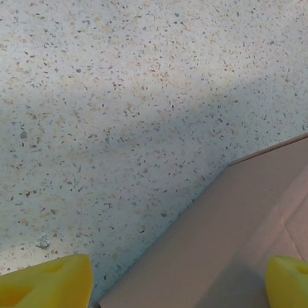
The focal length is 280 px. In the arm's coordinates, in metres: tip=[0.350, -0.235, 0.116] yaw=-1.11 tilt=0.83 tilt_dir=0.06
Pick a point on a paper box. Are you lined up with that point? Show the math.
Paper box: at (266, 232)
Where the gripper would land if it went straight down: (117, 257)
Offset right in the image ≈ 0.039 m
Offset up in the image ≈ 0.013 m
Image right, in the arm's axes = (cos(yaw), sin(yaw)) = (cos(-1.11), sin(-1.11)) = (0.445, -0.896)
Image up, in the arm's axes = (-sin(yaw), cos(yaw)) = (0.896, 0.445)
Move = offset right · image right + offset up · image up = 0.039 · (0.445, -0.896) + 0.013 · (0.896, 0.445) = (0.029, -0.029) m
New position = tip + move = (0.350, -0.235) + (0.029, -0.029) = (0.379, -0.264) m
Length of the move = √(0.029² + (-0.029)²) = 0.041 m
Lined up (within 0.02 m)? 0.041 ≥ 0.02, so no
